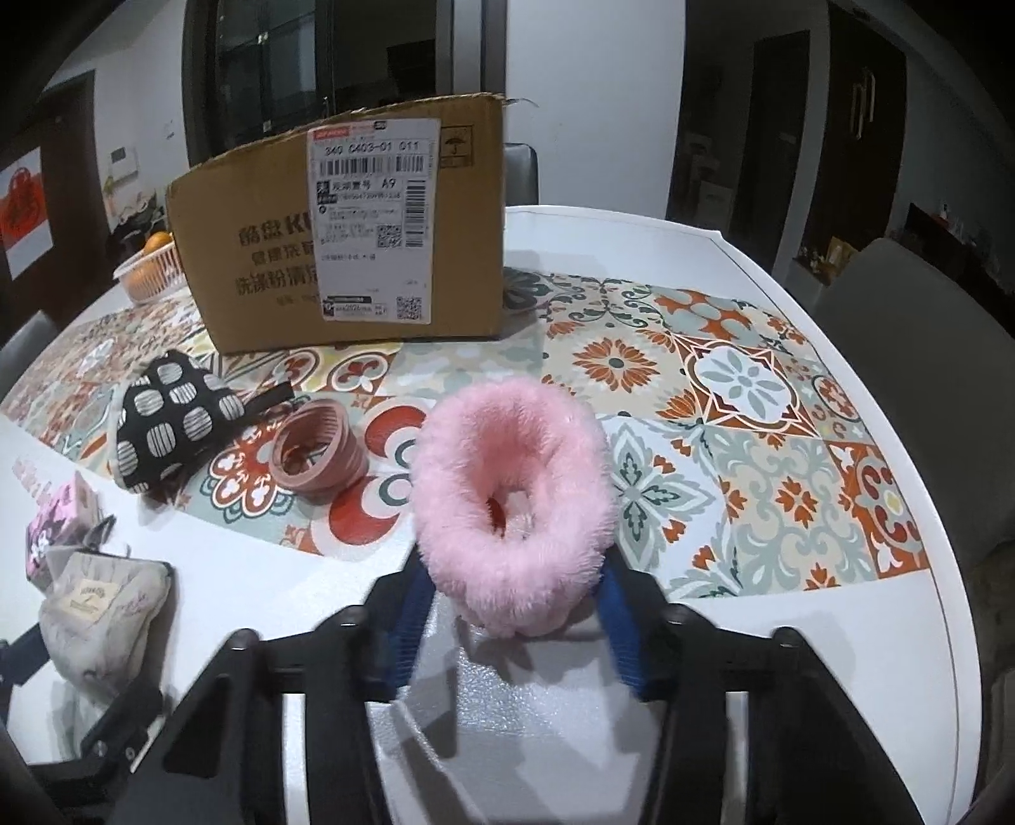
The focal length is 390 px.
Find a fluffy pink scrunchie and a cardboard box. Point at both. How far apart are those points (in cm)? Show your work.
Fluffy pink scrunchie: pixel (512, 542), depth ≈ 9.3 cm
Cardboard box: pixel (241, 207), depth ≈ 16.2 cm
Difference in the image plane ≈ 23.1 cm
Depth difference = 16.2 − 9.3 = 6.9 cm
Total distance = √(difference in the image plane² + depth difference²) = √(23.1² + 6.9²) = 24.1 cm
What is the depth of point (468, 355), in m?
0.234
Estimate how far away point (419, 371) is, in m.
0.223
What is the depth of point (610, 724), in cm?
9.7
